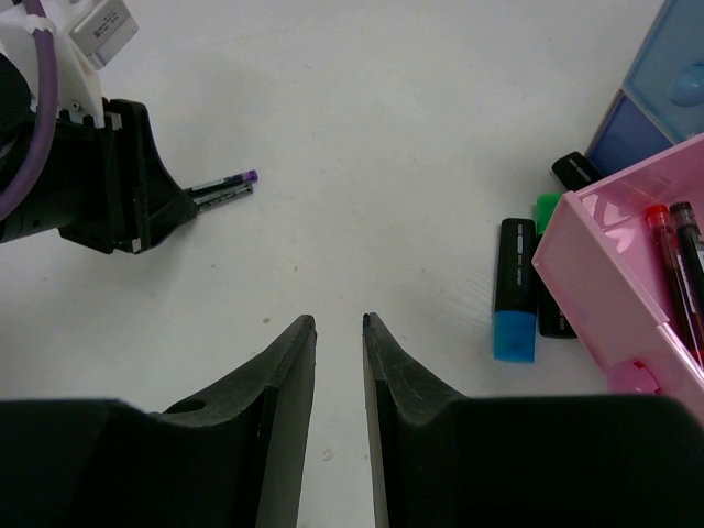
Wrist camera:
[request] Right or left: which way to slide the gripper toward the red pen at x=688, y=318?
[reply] For the red pen at x=688, y=318, it's right.
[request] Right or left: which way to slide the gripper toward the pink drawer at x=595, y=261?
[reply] For the pink drawer at x=595, y=261, it's right.
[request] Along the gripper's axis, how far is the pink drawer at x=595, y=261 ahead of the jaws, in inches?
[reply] 1.1 inches along the approach axis.
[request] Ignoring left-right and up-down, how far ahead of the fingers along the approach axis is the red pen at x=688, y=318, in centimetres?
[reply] About 3.0 centimetres.
